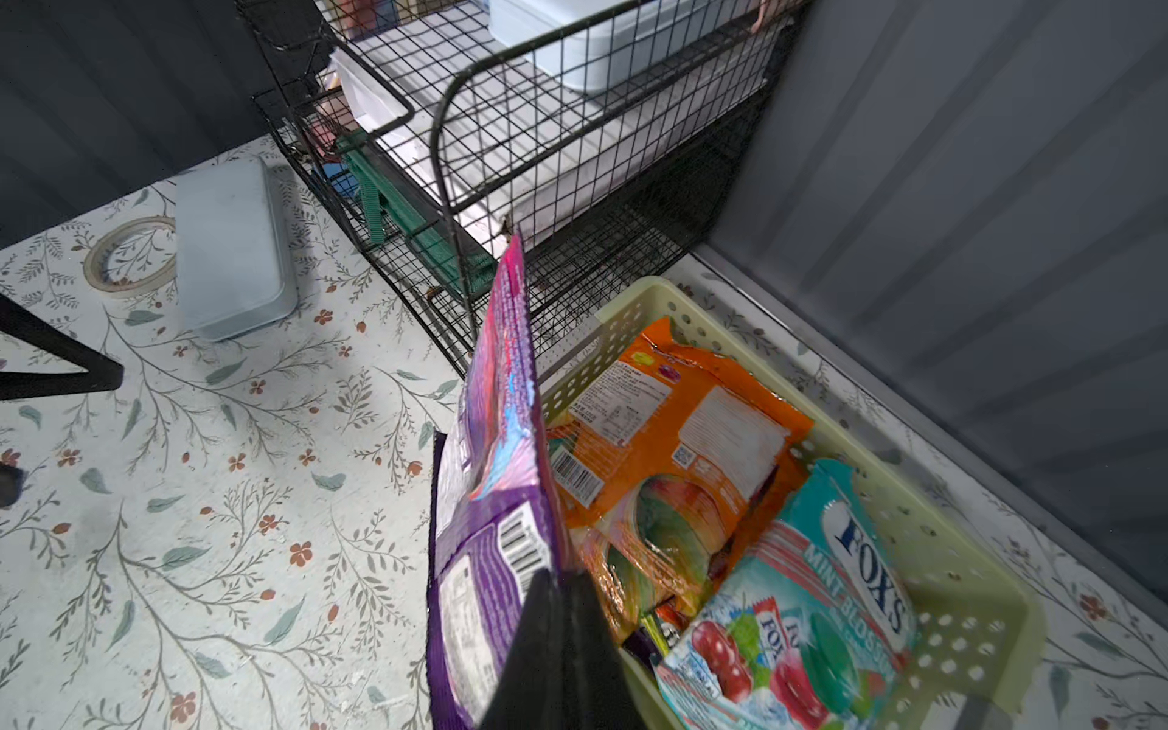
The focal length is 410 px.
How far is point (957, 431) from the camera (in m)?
0.370
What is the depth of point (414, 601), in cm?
29.1
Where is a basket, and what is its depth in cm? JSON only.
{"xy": [983, 622], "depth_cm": 24.8}
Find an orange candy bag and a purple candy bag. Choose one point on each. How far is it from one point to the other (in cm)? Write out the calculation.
Orange candy bag: pixel (667, 444), depth ~ 26.1 cm
Purple candy bag: pixel (496, 523), depth ~ 11.2 cm
Difference across the image ~ 8.3 cm
Depth difference = 26.1 - 11.2 = 14.9 cm
Straight-line distance = sqrt(difference across the image**2 + depth difference**2) = sqrt(8.3**2 + 14.9**2) = 17.1 cm
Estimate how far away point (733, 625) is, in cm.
20.9
